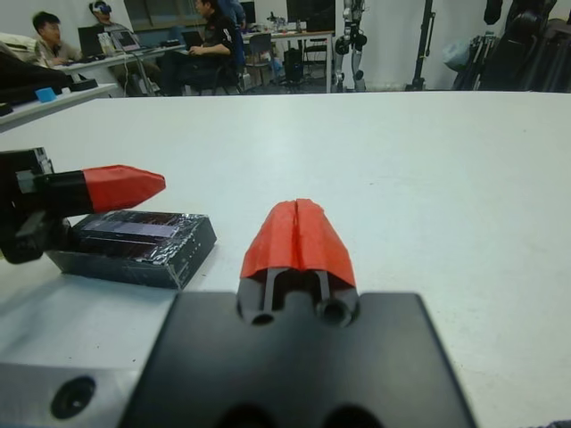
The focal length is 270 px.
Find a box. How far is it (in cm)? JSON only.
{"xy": [135, 260], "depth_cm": 17.5}
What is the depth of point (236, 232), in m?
0.230
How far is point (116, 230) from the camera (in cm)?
20.2
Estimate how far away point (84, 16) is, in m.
2.566
